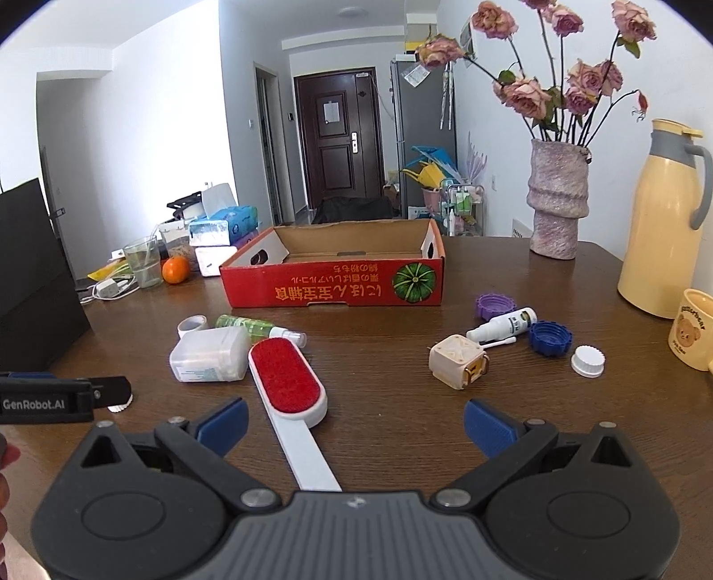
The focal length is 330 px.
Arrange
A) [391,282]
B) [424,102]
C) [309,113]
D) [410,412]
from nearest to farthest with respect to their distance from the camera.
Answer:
[410,412], [391,282], [424,102], [309,113]

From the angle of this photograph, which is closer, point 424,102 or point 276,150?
point 424,102

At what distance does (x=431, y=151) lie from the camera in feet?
8.024

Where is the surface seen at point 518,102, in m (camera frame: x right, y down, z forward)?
(0.243, -0.335, 0.380)

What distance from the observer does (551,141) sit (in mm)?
472

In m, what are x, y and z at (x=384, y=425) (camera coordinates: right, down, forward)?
(0.023, 0.089, 0.278)

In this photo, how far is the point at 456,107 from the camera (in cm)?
241.9

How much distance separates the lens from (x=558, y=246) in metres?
0.569

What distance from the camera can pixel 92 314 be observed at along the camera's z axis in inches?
21.71

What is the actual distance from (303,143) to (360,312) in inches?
185.09

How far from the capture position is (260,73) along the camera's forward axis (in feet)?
9.516

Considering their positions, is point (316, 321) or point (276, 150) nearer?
point (316, 321)

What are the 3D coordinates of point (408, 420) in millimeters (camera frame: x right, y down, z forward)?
(44, 86, 280)

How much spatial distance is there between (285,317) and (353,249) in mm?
255

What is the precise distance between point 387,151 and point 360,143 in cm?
40.5

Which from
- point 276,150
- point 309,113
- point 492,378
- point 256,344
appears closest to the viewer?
point 492,378

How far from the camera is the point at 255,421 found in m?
0.292

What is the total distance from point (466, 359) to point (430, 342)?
0.285ft

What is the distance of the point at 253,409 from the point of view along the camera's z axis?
30.5 cm

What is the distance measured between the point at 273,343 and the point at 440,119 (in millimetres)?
3036

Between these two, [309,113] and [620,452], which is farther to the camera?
[309,113]

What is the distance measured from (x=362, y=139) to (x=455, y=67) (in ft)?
7.309

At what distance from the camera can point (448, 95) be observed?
241.7cm
